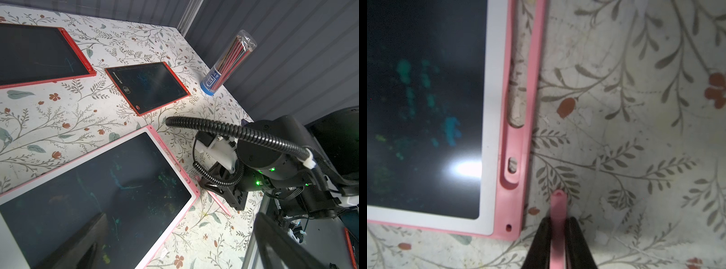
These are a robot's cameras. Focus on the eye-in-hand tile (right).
fingertips—the pink stylus at (558, 205) distance? (Unit: inches) Reply in plain English. Answer: Straight-line range from the fingertips to the pink stylus at (558, 205): 0.6 inches.
